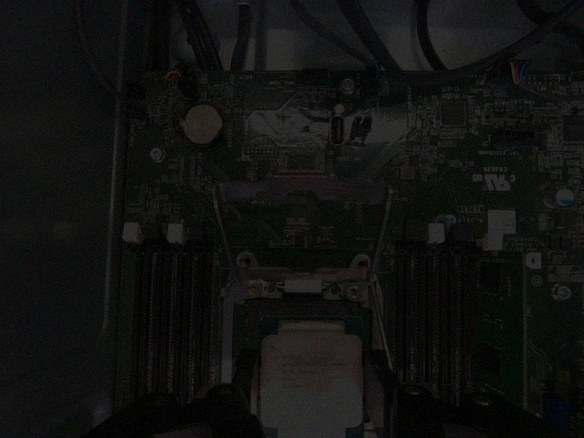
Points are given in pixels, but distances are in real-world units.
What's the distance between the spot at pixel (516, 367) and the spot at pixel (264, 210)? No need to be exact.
5 inches

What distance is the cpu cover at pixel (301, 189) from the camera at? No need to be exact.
7 inches

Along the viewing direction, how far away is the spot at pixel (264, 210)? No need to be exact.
7 inches

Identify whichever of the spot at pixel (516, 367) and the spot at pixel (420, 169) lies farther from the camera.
The spot at pixel (420, 169)

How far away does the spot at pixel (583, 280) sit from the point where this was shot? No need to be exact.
7 inches

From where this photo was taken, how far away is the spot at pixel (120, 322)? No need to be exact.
7 inches

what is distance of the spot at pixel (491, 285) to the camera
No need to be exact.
6 inches

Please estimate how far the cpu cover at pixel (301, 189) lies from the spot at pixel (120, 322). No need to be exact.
4 inches

